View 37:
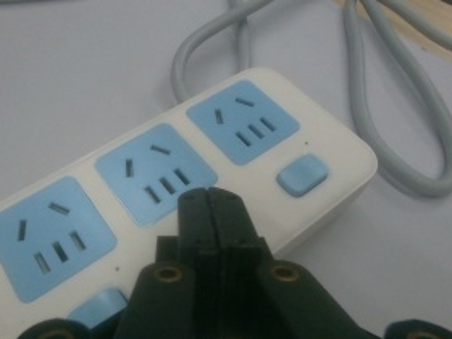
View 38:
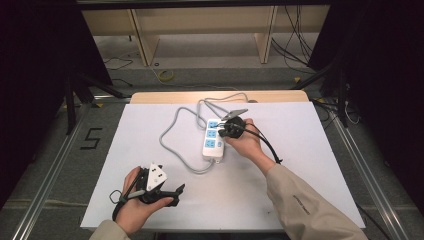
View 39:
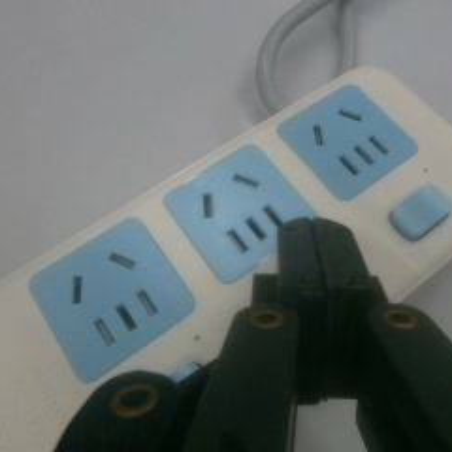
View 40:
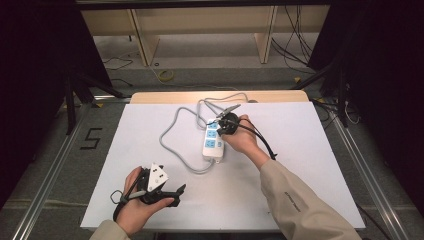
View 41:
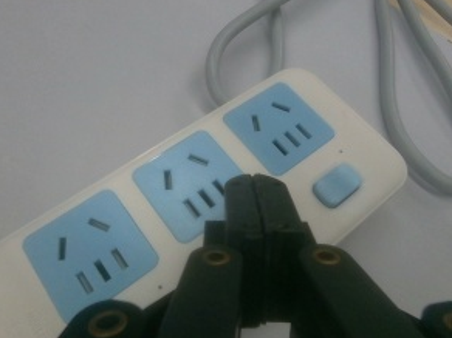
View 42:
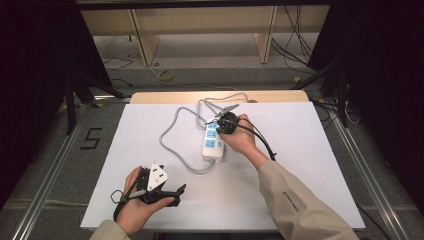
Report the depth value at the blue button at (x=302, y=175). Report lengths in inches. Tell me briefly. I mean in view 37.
Somewhere near 5in.
